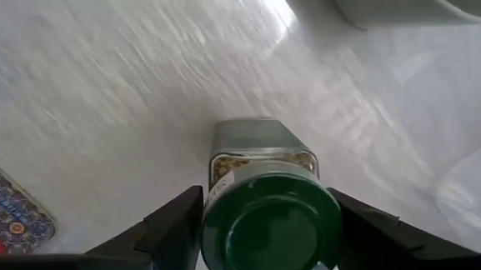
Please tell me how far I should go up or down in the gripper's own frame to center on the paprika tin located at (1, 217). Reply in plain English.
You'd move 0.041 m down.
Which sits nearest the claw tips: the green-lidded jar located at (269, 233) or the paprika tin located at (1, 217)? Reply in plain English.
Looks like the green-lidded jar.
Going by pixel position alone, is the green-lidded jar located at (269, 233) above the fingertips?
No.
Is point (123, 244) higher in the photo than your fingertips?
No.
